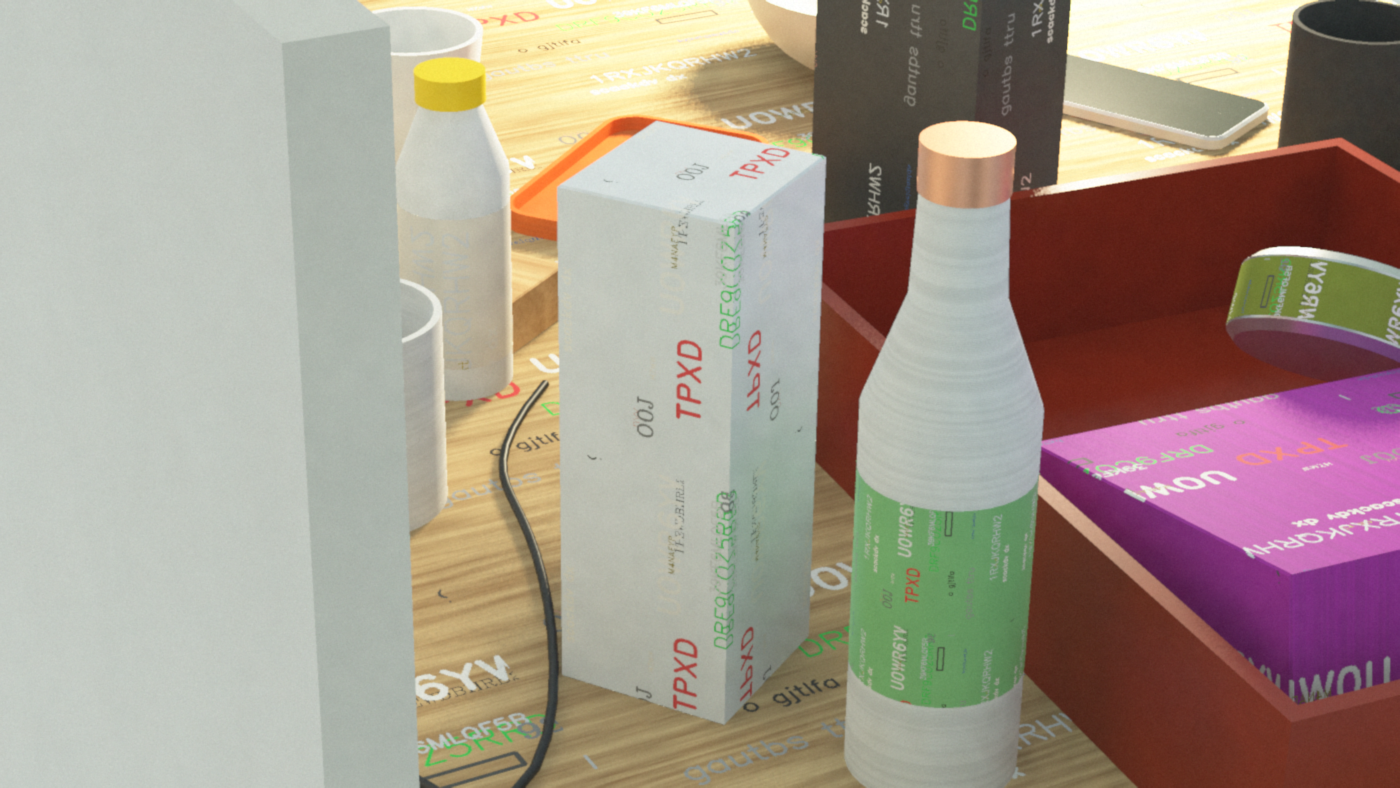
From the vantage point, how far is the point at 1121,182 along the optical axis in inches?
49.33

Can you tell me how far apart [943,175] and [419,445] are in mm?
313

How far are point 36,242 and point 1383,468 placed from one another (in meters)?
0.521

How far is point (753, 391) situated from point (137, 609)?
1.100 ft

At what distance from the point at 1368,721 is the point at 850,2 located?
0.514 metres

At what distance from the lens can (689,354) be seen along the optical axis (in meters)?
0.938

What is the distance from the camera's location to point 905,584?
919 mm

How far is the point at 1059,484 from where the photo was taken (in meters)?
1.038

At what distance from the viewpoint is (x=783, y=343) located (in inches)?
38.05

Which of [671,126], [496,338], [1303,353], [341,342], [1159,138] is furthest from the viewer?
[1159,138]

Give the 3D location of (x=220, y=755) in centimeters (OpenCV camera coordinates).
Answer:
(-10.5, 7.9, 61.8)

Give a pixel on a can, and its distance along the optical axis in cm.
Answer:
(1317,313), 110.5 cm

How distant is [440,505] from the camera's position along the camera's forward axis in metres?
1.131

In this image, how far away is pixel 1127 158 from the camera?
1.476 meters

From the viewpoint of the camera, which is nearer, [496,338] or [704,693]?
[704,693]

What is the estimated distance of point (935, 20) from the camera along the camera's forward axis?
1.256m

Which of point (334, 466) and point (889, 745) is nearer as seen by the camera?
point (334, 466)

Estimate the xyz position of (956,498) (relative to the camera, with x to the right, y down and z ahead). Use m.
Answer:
(0.082, 0.033, 0.901)
